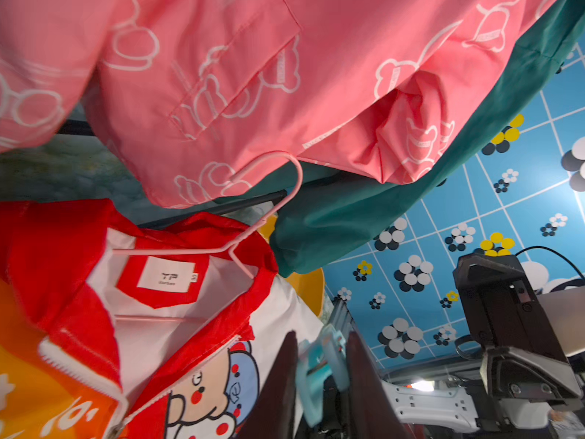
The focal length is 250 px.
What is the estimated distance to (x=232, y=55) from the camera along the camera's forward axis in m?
0.135

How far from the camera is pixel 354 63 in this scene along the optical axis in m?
0.116

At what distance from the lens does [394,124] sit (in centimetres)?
15.9

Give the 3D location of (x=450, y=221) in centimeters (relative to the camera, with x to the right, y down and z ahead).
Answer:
(42.2, 0.4, 61.1)

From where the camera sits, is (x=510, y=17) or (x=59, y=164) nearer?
(x=510, y=17)

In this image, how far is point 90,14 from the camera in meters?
0.121

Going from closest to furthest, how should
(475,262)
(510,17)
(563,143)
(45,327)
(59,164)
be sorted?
(510,17) → (45,327) → (475,262) → (59,164) → (563,143)

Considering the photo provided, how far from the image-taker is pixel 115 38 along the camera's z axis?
0.139 meters

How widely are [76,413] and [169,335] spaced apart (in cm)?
7.8

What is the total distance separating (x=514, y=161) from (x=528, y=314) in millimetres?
476

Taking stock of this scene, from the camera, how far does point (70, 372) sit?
0.589 feet

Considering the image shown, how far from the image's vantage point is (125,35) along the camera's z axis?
5.43 inches

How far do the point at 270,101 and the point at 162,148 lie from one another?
88 mm

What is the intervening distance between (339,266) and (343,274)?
0.029 m

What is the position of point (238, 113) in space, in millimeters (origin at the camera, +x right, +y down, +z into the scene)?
(-31, -60, 149)

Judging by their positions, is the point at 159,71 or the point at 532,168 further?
the point at 532,168

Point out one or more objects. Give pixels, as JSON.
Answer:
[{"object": "pink wire hanger", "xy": [273, 213]}, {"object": "pale green clothespin", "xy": [320, 379]}]

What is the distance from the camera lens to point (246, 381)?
307mm
